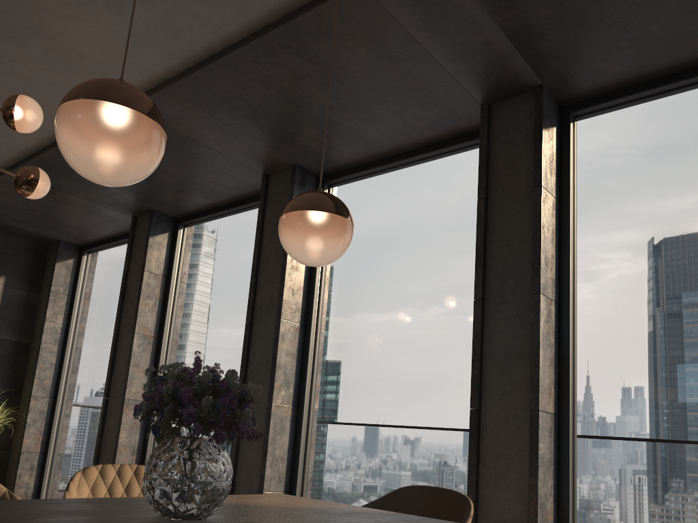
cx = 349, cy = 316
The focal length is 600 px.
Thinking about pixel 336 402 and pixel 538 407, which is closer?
pixel 538 407

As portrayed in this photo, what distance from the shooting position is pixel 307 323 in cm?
449

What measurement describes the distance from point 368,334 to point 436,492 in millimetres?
1919

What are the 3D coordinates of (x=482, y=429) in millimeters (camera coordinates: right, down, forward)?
(705, 597, 3185)

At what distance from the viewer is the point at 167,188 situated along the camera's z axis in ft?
17.2

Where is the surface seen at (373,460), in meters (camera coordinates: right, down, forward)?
(0.16, 0.94, 3.91)

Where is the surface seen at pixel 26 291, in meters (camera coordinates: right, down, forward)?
(-3.73, -0.30, 6.97)

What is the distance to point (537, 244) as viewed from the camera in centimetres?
317

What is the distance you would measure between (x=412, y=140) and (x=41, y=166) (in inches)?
122

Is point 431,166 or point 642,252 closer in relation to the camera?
point 642,252

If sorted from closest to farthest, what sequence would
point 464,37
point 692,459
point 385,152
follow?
1. point 692,459
2. point 464,37
3. point 385,152

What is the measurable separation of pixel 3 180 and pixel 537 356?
190 inches

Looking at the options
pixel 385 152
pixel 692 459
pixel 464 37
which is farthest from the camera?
pixel 385 152

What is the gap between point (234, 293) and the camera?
5185 mm

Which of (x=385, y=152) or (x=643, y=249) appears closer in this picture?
(x=643, y=249)

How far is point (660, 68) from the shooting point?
3.14 metres

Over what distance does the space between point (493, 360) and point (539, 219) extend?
787mm

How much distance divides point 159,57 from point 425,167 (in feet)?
5.93

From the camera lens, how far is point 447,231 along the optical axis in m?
3.91

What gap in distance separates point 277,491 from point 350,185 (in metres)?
2.30

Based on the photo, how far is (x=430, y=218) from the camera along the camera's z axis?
402 centimetres

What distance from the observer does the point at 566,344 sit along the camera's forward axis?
3222mm

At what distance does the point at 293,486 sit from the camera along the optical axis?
4.25 m
